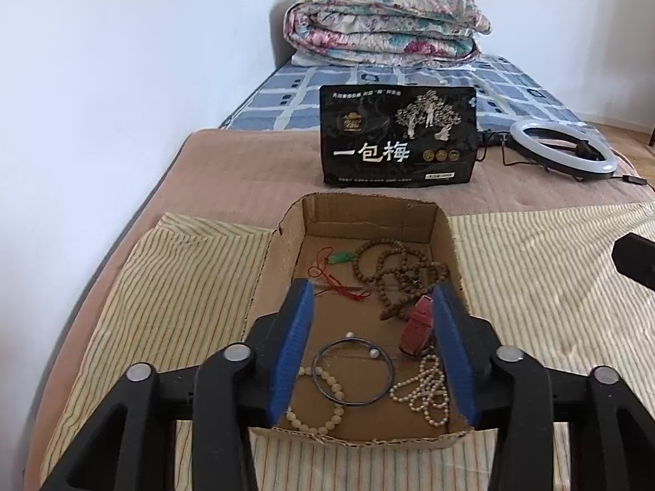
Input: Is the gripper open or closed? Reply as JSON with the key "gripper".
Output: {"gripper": "open"}
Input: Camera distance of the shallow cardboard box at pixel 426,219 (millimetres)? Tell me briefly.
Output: The depth of the shallow cardboard box at pixel 426,219 is 386 millimeters.
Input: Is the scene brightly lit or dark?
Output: The scene is brightly lit.
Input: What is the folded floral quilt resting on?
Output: It is resting on a blue patterned cover at the back of the scene.
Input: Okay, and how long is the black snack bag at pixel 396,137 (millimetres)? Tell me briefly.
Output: At its longest, the black snack bag at pixel 396,137 measures roughly 239 millimeters.
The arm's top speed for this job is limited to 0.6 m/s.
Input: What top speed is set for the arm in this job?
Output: 0.6 m/s
